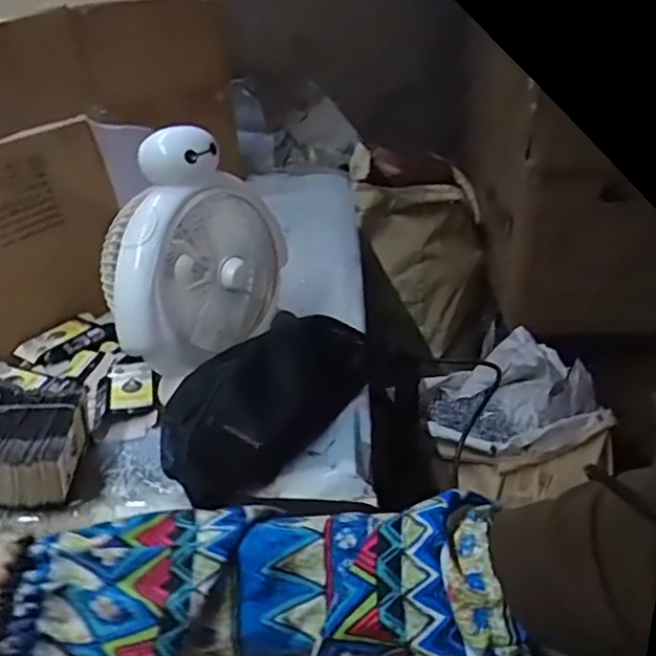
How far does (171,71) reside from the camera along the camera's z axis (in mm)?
1170

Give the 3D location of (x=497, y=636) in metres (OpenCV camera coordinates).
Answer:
(0.076, 0.139, 0.287)

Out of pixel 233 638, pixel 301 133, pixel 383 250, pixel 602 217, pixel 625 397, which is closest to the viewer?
pixel 233 638

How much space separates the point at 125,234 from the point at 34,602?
1.343 ft

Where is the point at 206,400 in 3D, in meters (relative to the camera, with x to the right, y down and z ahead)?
(-0.111, 0.067, 0.588)

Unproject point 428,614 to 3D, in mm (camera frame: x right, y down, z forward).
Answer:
(48, 137, 306)

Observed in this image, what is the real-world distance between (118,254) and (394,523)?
44.8cm

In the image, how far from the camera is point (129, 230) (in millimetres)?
648

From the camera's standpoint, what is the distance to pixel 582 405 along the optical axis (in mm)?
1023

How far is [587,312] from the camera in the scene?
1.047 metres

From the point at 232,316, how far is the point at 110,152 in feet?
1.003

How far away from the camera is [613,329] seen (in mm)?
1072

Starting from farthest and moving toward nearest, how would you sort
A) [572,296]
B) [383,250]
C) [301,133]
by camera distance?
[301,133], [383,250], [572,296]

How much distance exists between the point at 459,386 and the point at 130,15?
81.5 centimetres

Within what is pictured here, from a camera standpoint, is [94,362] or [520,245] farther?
[520,245]

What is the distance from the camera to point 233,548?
333 millimetres

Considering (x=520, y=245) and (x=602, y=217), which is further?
(x=520, y=245)

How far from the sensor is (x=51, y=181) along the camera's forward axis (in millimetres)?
798

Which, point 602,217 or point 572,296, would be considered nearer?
point 602,217

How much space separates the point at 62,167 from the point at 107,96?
1.671 feet

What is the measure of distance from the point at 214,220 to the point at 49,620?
508mm

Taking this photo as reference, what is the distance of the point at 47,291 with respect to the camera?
0.829 m

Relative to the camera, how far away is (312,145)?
1.488 meters
